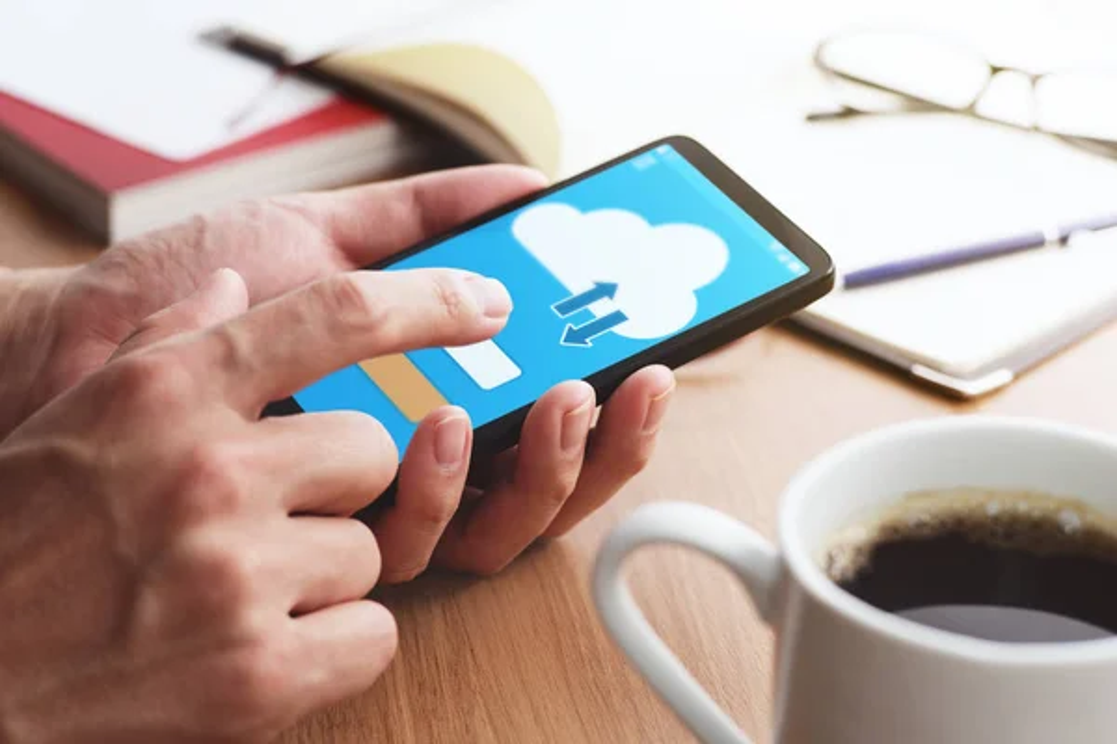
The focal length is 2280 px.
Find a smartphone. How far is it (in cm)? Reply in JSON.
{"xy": [591, 292], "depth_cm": 52.4}
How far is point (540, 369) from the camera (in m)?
0.505
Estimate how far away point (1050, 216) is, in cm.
60.1
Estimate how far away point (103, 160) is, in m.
0.635
